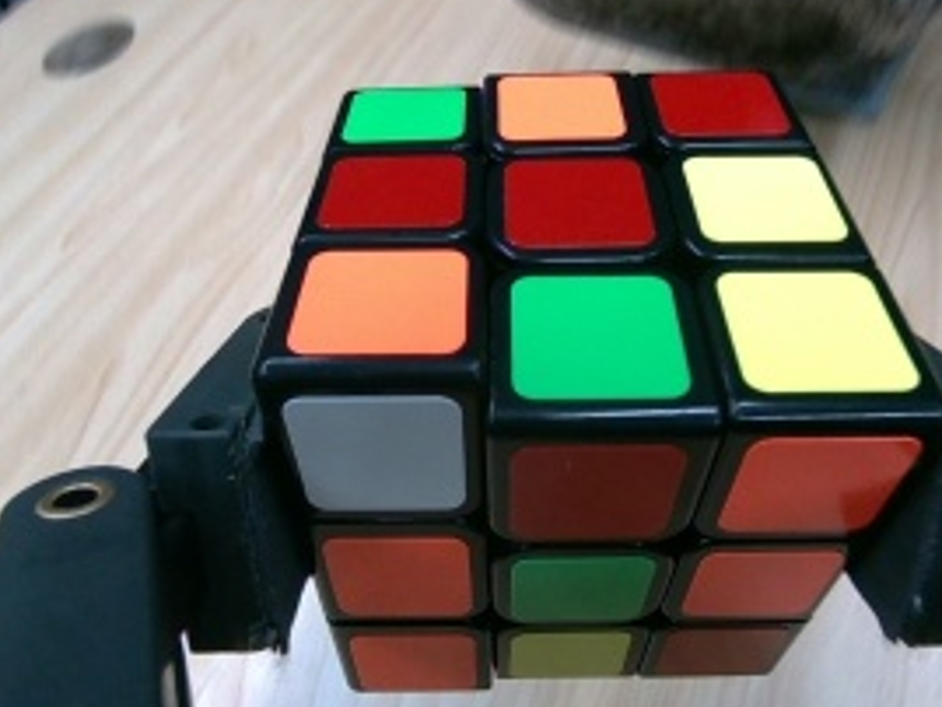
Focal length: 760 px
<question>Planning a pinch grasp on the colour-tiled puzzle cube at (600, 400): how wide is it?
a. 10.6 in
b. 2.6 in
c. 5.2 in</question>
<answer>b</answer>
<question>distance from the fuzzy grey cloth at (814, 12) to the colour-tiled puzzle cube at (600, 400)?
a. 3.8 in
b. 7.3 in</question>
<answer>b</answer>
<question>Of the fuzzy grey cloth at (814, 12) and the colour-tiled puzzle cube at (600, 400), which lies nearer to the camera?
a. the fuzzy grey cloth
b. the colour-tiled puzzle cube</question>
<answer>b</answer>
